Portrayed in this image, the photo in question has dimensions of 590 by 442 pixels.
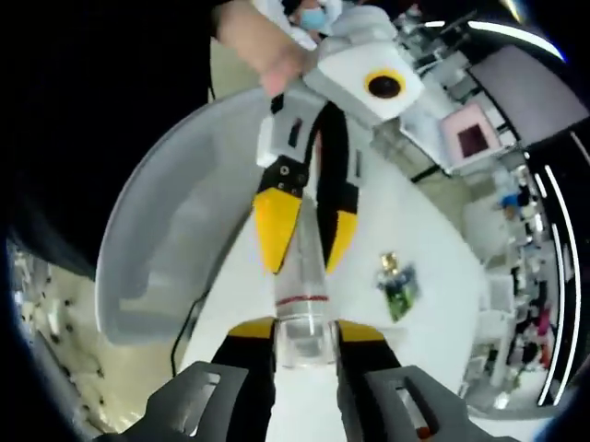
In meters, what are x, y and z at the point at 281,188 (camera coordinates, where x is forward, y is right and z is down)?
(0.110, -0.015, -0.024)

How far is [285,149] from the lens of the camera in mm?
109

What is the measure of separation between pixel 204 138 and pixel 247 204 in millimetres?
181

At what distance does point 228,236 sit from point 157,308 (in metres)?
0.193

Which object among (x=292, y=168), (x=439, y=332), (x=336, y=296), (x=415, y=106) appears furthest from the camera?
(x=415, y=106)

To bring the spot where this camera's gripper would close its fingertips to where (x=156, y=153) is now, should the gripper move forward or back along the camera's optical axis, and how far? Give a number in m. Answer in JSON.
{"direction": "forward", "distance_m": 0.034}

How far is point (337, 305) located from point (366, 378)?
0.364 meters

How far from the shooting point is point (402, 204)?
570mm

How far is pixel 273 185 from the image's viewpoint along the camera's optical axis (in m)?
0.108

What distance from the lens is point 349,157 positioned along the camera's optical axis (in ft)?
0.461

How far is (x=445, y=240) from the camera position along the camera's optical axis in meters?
0.648

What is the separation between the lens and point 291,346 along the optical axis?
96 mm

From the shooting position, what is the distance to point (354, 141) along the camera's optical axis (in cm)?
14.3

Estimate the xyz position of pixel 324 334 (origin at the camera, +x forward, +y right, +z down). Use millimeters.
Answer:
(98, 10, 58)

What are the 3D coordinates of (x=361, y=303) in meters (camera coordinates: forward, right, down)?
(0.420, 0.126, 0.168)

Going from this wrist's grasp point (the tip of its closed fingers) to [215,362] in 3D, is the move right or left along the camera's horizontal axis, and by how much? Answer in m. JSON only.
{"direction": "left", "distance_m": 0.048}

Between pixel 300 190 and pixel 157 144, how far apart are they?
0.624 ft

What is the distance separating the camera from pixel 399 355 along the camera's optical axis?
1.392 feet

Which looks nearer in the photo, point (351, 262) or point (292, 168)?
point (292, 168)

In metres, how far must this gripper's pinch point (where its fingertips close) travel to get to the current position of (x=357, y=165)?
0.111

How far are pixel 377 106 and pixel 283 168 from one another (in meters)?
0.085

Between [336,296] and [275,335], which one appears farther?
[336,296]

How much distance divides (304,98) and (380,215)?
1.481 feet

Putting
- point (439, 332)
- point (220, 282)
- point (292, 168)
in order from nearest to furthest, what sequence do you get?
point (292, 168), point (220, 282), point (439, 332)

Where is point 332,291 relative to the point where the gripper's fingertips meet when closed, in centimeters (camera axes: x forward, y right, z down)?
(27.1, 4.1, 7.3)

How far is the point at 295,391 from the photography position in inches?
11.95

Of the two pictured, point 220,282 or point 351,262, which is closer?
point 220,282
